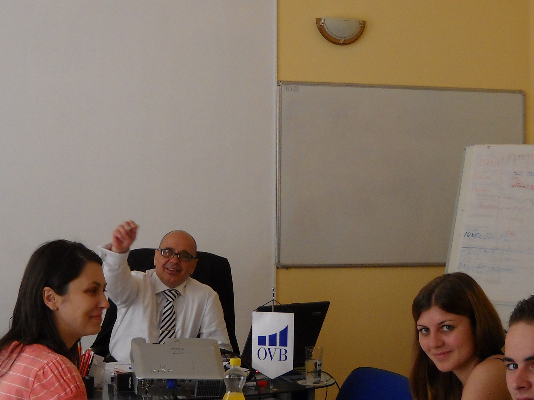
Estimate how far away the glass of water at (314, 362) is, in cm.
375.0
